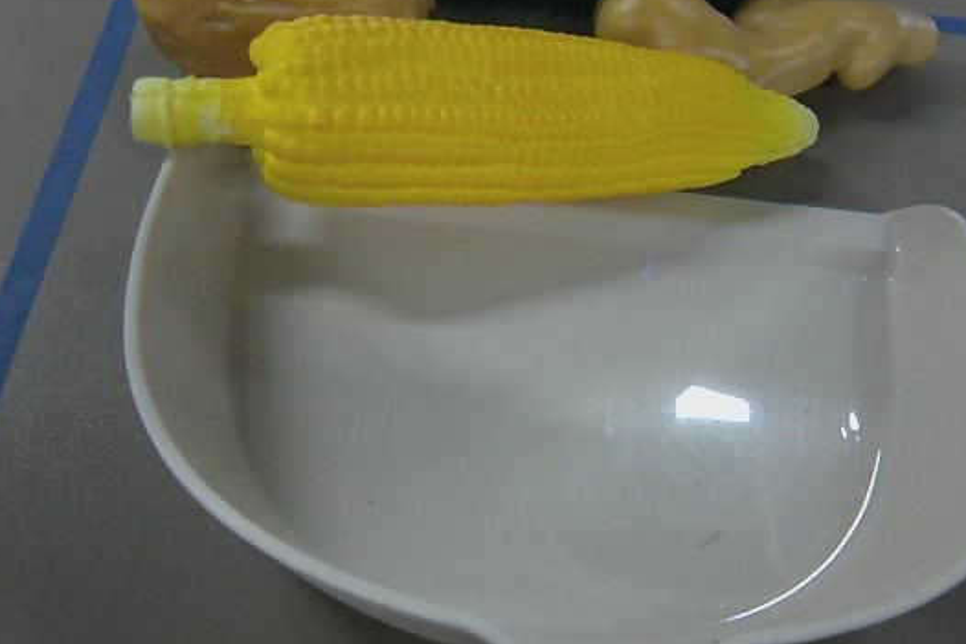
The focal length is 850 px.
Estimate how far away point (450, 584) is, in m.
0.216
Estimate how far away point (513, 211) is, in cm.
26.5
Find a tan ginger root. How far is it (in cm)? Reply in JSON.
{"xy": [794, 37], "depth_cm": 29.0}
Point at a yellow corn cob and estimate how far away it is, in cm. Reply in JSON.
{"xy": [362, 111], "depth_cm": 21.3}
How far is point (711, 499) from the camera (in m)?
0.236
